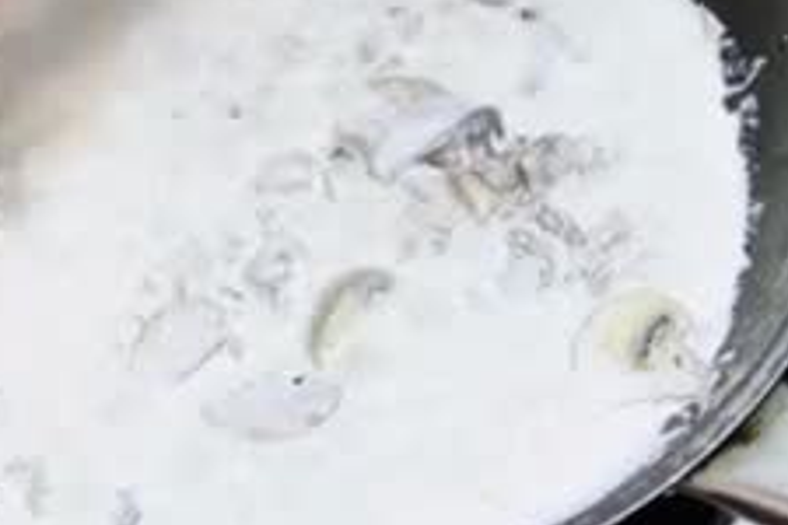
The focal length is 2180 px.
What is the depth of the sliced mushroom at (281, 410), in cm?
67.6
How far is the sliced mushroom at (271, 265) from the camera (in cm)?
71.3
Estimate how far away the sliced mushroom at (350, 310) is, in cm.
69.9
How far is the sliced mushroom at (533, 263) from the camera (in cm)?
70.6
